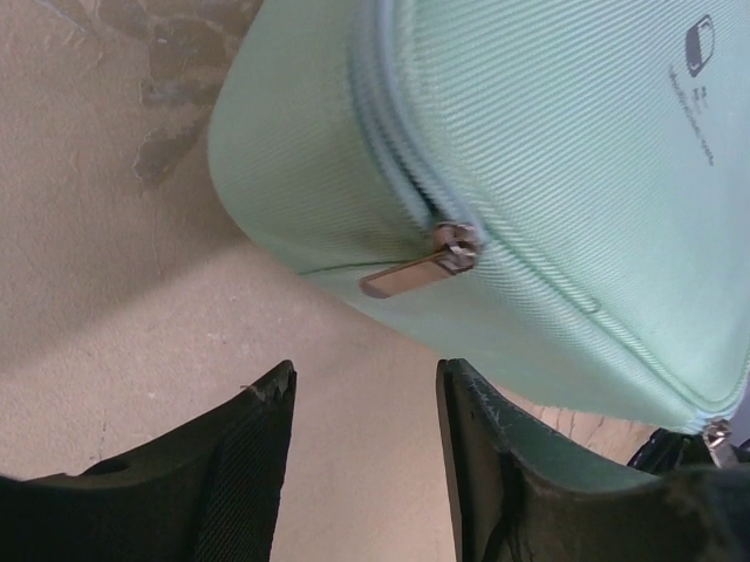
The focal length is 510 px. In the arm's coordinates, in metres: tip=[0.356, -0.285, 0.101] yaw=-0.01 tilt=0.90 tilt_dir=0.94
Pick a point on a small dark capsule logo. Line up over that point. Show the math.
Small dark capsule logo: at (700, 38)
Going straight down, the gripper lands at: (262, 320)
Offset right in the picture ≈ 0.144 m
Offset up in the picture ≈ 0.117 m
Picture right, in the arm's axes = (cos(yaw), sin(yaw)) = (cos(-0.01), sin(-0.01)) = (1.000, -0.010)
Picture up, in the arm's axes = (-sin(yaw), cos(yaw)) = (0.010, 1.000)
Move = offset right × picture right + offset up × picture up = 0.144 × (1.000, -0.010) + 0.117 × (0.010, 1.000) = (0.145, 0.116) m
New position = tip + move = (0.356, -0.285) + (0.145, 0.116) = (0.501, -0.169) m
Distance to move = √(0.145² + 0.116²) = 0.186 m
Lined up to begin with (within 0.02 m)? 0.186 ≥ 0.02, so no
